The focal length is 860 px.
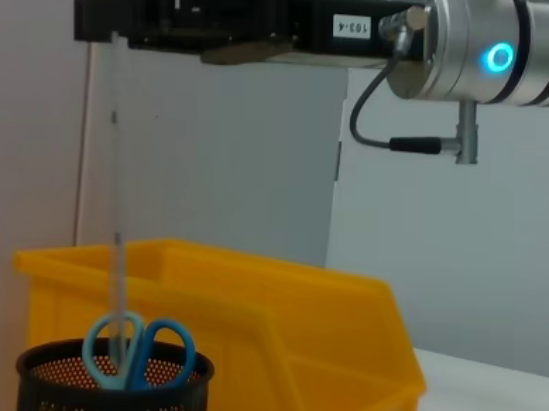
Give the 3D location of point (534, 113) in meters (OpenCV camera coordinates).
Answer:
(0.271, -0.096, 0.886)

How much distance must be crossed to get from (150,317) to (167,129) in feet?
0.757

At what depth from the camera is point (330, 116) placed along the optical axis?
3.018 feet

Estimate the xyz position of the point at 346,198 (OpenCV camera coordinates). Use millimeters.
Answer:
(80, -8, 951)

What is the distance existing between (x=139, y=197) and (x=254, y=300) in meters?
0.129

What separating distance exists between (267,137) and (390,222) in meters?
0.204

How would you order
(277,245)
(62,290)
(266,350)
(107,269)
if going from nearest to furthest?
1. (266,350)
2. (62,290)
3. (107,269)
4. (277,245)

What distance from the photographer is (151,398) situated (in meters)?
0.343

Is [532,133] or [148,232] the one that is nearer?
[148,232]

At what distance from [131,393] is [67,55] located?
0.970ft

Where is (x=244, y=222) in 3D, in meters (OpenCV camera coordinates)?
(-0.027, 0.016, 0.791)

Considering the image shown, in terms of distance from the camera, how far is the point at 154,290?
467 mm

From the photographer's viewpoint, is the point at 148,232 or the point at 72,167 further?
the point at 148,232

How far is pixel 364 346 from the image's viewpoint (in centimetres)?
54.4

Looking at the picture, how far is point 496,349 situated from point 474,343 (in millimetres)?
23

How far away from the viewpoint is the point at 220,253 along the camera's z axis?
609mm

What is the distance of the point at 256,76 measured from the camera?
771 mm

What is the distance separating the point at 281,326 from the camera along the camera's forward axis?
57.6 centimetres

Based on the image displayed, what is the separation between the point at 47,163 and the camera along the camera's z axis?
0.567 m

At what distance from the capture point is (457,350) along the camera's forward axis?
916mm

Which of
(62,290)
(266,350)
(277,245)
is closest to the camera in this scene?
(266,350)

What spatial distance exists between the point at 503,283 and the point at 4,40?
581 millimetres
